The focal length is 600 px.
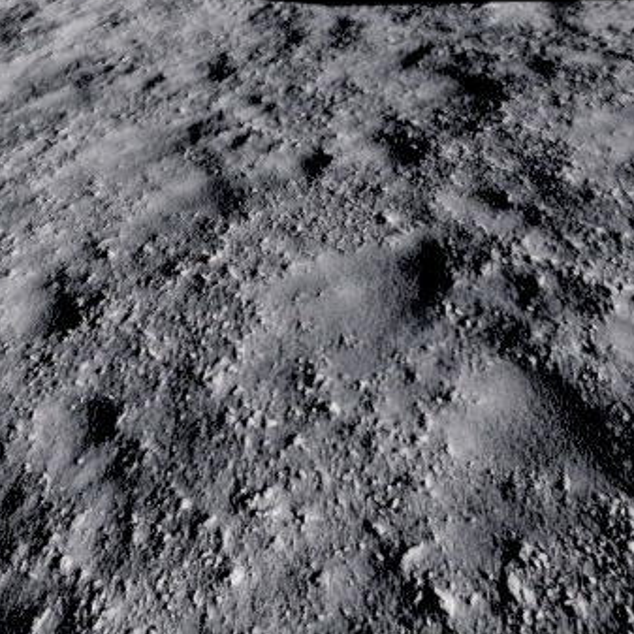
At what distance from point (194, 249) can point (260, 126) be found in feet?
9.36

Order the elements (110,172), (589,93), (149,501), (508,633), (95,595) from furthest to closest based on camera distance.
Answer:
1. (589,93)
2. (110,172)
3. (149,501)
4. (95,595)
5. (508,633)

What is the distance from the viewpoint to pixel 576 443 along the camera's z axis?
375cm

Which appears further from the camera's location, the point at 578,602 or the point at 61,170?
the point at 61,170

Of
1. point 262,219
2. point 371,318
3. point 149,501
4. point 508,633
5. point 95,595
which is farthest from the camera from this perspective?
point 262,219

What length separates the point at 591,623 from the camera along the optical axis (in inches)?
119

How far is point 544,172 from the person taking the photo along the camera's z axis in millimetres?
6287

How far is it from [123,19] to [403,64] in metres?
6.40

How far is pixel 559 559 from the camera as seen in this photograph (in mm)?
3239

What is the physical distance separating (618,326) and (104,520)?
3659 mm

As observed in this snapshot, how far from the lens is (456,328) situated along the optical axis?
4551 millimetres

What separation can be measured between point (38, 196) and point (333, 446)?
4.83 m

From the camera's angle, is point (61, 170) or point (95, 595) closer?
point (95, 595)

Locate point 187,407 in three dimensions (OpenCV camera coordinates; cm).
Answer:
(-91, 61, 413)

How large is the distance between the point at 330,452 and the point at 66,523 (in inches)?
63.9

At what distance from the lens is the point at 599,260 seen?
509 cm

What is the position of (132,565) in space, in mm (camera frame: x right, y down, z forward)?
(-1023, 1348, 3309)

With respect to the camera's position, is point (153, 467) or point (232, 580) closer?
point (232, 580)

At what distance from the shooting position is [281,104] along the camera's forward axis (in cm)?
826

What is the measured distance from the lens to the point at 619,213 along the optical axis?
220 inches

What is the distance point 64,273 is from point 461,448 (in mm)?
3817

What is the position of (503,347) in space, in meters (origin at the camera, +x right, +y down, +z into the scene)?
(1.27, 0.19, 4.38)

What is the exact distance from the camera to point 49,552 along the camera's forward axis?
3388 mm
